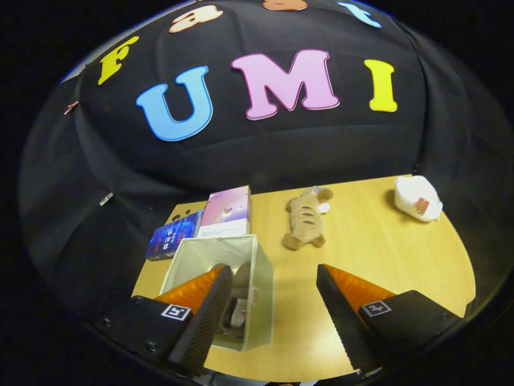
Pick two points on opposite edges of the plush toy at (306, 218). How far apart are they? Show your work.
True span ≈ 10.2 cm
Endpoints: (289, 215), (323, 221)
Span in pixels = √((323 − 289)² + (221 − 215)²) = 35 px
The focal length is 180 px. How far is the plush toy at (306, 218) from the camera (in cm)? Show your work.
Depth = focal length × true span / span in pixels = 180 × 10.2 / 35 = 52.5 cm
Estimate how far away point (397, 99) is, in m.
0.513
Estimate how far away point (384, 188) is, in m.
0.611
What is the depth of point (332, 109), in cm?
55.6
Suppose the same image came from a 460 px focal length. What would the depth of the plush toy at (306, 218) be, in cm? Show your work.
Depth = focal length × true span / span in pixels = 460 × 10.2 / 35 = 134.1 cm
